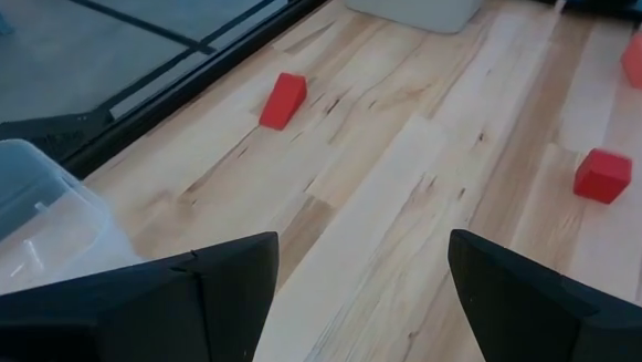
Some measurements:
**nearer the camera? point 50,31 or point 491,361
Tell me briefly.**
It's point 491,361.

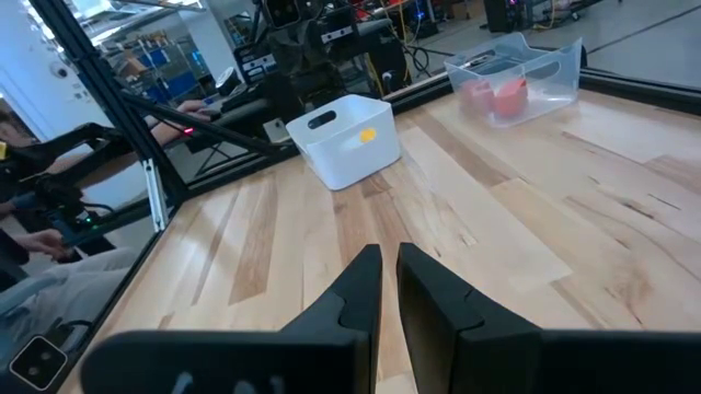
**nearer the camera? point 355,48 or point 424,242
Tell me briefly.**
It's point 424,242.

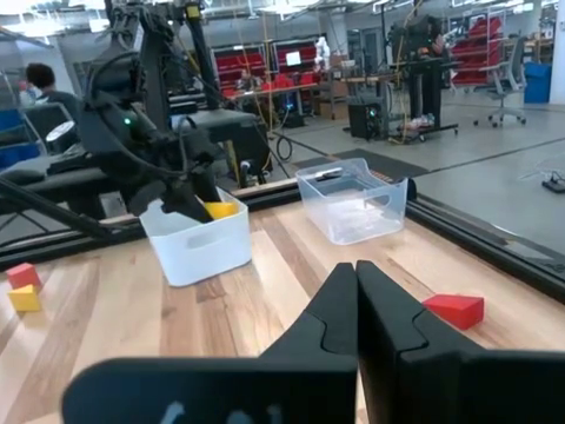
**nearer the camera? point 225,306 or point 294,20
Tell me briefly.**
It's point 225,306.

